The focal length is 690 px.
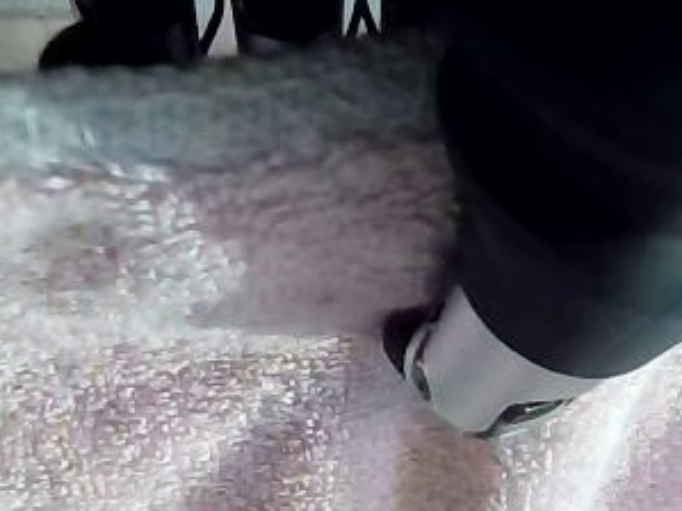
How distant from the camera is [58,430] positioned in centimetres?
11.8

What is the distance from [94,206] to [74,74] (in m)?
0.02

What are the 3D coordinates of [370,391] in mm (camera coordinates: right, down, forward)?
(5, 23, 118)

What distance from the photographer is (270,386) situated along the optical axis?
118 millimetres

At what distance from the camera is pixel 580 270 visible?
7.0 cm

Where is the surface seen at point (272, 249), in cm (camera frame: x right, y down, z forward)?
(-1.0, -0.1, 10.9)

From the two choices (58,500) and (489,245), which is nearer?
(489,245)

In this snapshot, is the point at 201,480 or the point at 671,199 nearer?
the point at 671,199

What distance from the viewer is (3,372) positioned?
11.8 cm

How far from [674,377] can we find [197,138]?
87 millimetres

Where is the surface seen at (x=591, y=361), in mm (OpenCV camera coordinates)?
(30, 13, 80)

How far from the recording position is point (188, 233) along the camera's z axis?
108 millimetres

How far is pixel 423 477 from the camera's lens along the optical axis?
11.9 cm

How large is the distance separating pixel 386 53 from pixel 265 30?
0.055 feet

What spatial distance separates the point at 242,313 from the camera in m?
0.11

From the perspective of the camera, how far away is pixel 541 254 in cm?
7.1

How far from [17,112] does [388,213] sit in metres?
0.06

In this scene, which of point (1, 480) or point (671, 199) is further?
point (1, 480)

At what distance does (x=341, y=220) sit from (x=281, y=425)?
3.7 centimetres

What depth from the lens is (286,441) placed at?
0.12 meters
